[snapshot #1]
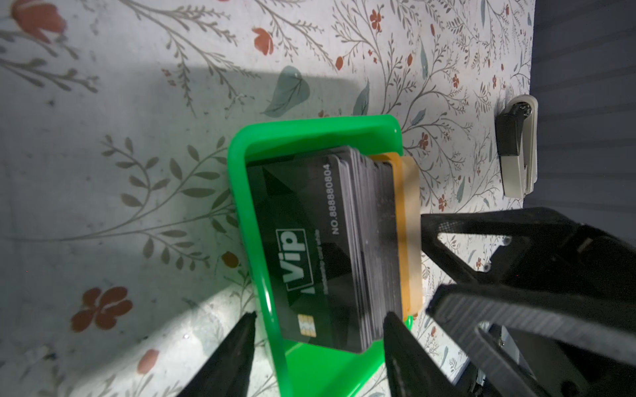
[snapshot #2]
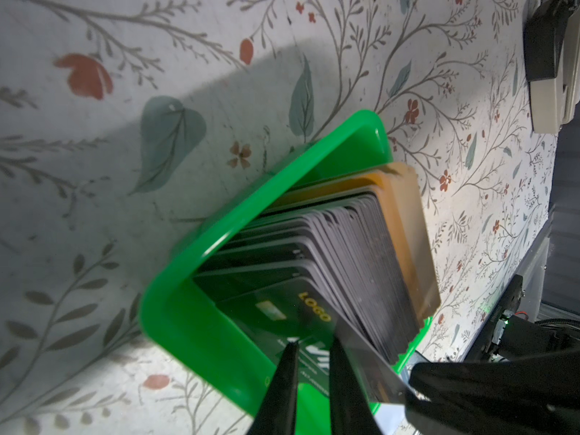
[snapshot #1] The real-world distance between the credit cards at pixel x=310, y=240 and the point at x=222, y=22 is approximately 10.1 centimeters.
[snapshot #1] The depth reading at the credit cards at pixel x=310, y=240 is 9.7 centimeters.
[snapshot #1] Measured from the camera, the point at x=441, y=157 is 24.1 centimeters away.
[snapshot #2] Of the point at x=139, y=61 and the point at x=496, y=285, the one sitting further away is the point at x=496, y=285.
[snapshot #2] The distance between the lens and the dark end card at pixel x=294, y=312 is 8.4 centimeters.
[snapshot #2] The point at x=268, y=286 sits 8.2 centimeters from the camera.
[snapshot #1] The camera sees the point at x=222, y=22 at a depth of 10.1 centimeters.
